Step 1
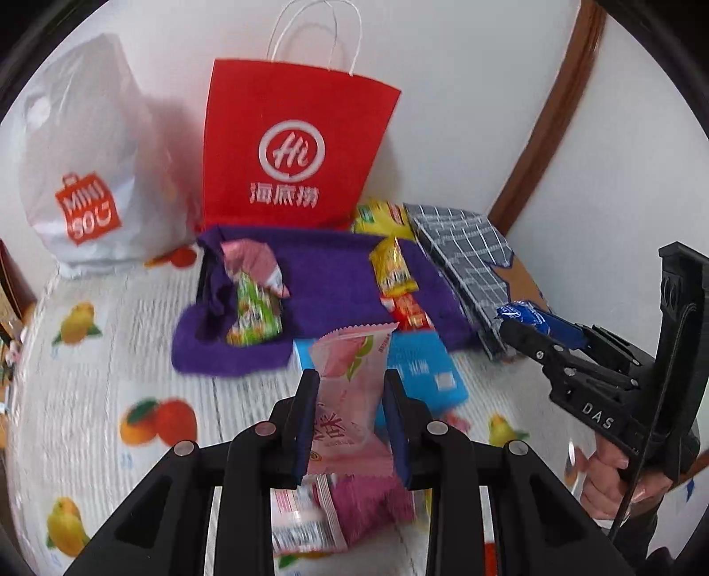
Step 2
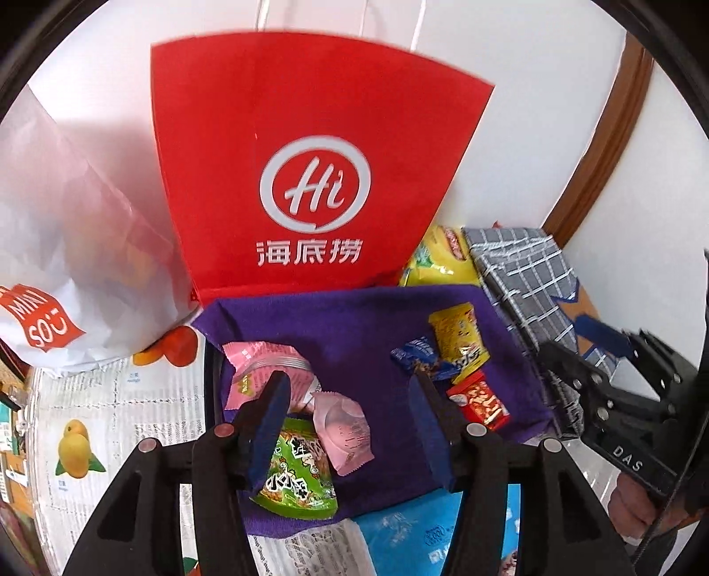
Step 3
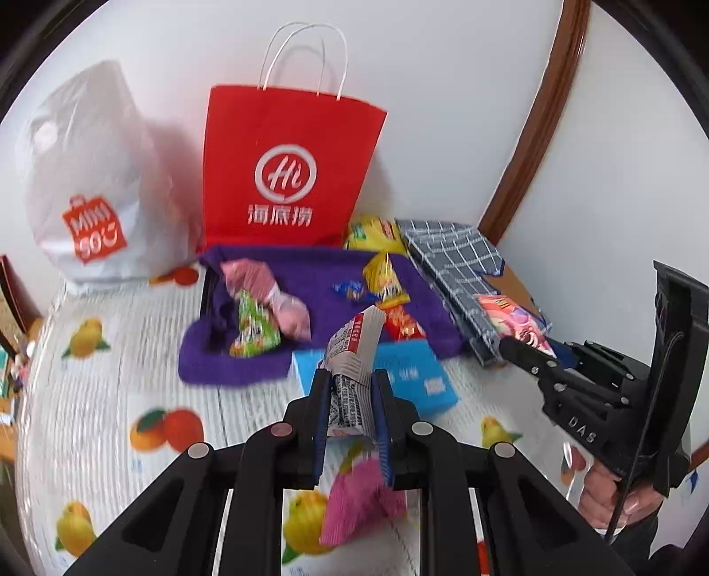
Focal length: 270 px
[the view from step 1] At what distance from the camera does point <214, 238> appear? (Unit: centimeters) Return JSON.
{"answer_cm": 32.2}
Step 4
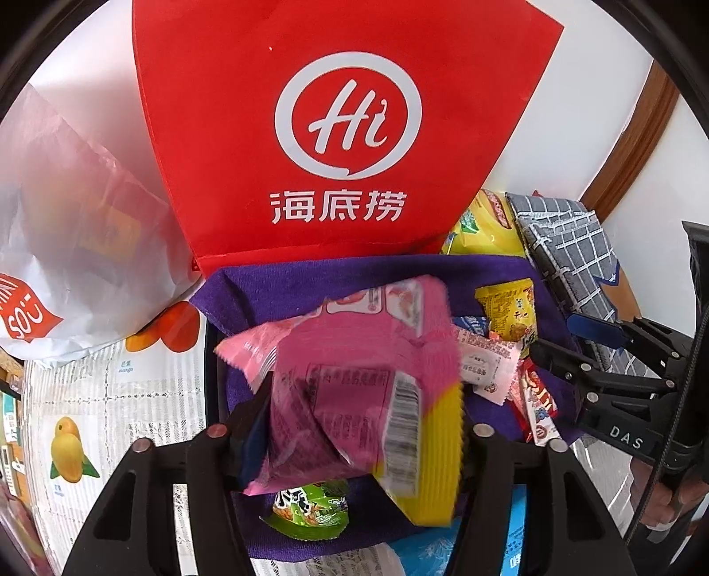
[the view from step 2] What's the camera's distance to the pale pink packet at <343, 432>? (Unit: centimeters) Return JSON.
{"answer_cm": 19.9}
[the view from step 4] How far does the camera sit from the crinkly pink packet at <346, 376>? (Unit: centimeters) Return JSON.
{"answer_cm": 8.7}
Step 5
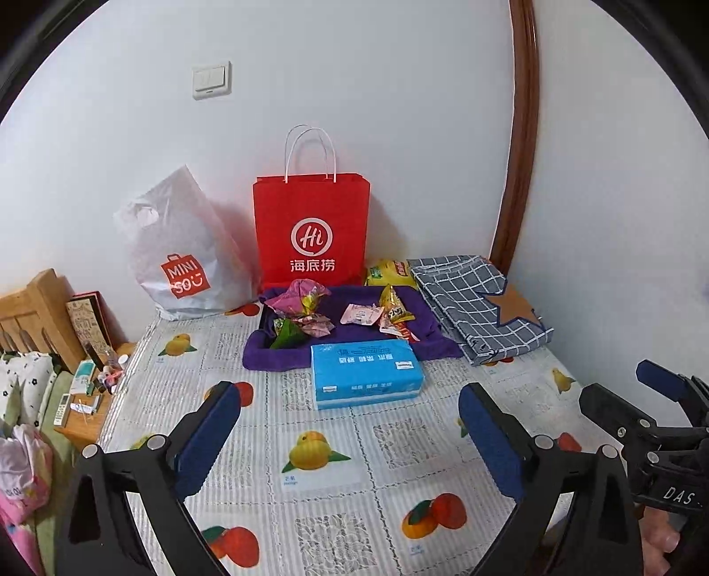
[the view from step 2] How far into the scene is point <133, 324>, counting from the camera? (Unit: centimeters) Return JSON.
{"answer_cm": 19.6}
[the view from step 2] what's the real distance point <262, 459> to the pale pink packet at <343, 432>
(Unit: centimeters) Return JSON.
{"answer_cm": 13.6}
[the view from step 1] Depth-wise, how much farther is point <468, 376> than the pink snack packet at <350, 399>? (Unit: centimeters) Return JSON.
{"answer_cm": 21.9}
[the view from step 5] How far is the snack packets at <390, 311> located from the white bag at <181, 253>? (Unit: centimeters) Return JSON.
{"answer_cm": 43.3}
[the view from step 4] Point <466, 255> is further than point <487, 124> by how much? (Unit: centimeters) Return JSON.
{"answer_cm": 12.3}
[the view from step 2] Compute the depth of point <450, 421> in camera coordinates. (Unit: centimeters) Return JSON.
{"answer_cm": 8.0}
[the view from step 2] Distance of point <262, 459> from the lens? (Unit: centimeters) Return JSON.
{"answer_cm": 7.4}
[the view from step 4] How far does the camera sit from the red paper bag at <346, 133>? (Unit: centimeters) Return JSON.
{"answer_cm": 13.0}
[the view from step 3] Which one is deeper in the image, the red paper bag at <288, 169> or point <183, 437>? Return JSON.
{"answer": "red paper bag at <288, 169>"}
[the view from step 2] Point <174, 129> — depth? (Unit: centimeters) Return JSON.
{"answer_cm": 11.3}
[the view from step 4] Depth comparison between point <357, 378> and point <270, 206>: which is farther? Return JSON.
{"answer": "point <270, 206>"}
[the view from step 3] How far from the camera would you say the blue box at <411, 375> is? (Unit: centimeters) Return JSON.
{"answer_cm": 25.8}
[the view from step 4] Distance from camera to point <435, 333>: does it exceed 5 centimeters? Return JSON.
{"answer": true}
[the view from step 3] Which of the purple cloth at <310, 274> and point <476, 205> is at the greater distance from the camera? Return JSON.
{"answer": "point <476, 205>"}
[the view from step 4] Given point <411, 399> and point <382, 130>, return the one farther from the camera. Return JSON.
{"answer": "point <382, 130>"}
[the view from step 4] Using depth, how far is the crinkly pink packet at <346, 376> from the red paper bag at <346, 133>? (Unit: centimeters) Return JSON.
{"answer_cm": 12.8}
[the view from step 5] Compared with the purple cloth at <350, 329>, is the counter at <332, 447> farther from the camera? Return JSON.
{"answer": false}
